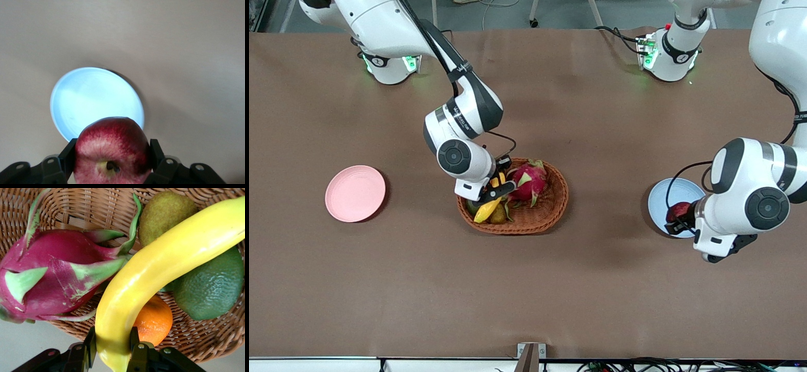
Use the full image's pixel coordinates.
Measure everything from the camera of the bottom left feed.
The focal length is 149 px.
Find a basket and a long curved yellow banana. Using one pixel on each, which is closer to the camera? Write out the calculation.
Basket: at (77, 207), depth ≈ 20.2 cm
Long curved yellow banana: at (160, 264), depth ≈ 11.4 cm
Depths: 11.4 < 20.2
Answer: long curved yellow banana
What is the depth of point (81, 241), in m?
0.157
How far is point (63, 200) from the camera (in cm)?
20.1
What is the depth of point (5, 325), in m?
0.343
